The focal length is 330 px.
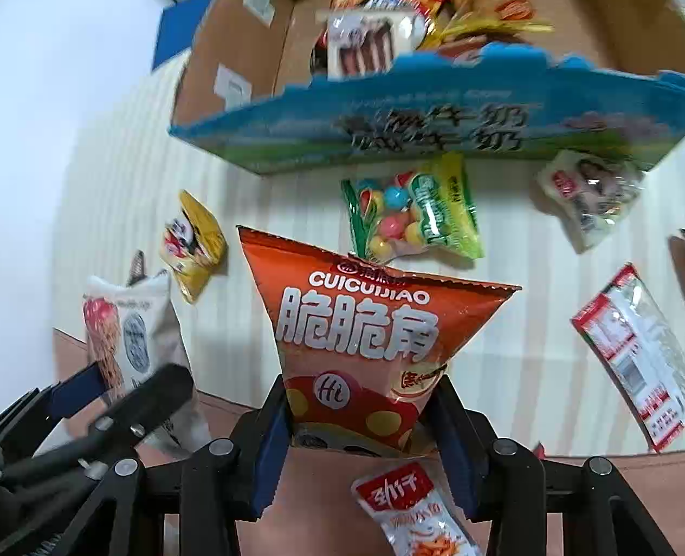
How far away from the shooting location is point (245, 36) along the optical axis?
0.762ft

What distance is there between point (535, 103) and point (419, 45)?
0.385 ft

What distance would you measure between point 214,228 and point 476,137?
227mm

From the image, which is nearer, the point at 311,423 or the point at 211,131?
the point at 311,423

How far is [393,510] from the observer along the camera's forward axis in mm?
222

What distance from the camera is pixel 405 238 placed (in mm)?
220

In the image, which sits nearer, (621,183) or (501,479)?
(501,479)

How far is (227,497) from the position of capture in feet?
0.196

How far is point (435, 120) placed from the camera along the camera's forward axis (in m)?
0.173

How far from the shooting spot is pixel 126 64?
582 mm

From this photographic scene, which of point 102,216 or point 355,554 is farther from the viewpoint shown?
point 102,216

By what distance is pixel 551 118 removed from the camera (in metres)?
0.146

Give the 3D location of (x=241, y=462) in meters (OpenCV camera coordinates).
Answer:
(-0.025, 0.044, 0.070)

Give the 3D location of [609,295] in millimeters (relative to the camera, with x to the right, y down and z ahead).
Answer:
(180, 10, 173)

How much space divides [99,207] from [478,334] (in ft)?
1.974

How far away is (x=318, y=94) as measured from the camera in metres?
0.154

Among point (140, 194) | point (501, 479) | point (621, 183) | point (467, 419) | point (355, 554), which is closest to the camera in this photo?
point (501, 479)

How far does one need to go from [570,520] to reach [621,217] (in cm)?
21.0

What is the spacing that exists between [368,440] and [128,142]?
0.577 m

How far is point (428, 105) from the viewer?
15.8 centimetres

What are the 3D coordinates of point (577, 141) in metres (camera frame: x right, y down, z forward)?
(0.148, -0.090, 0.162)

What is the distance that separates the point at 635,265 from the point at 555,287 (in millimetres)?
68

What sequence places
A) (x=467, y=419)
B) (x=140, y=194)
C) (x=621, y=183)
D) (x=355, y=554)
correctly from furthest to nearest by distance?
(x=140, y=194) > (x=355, y=554) > (x=621, y=183) > (x=467, y=419)
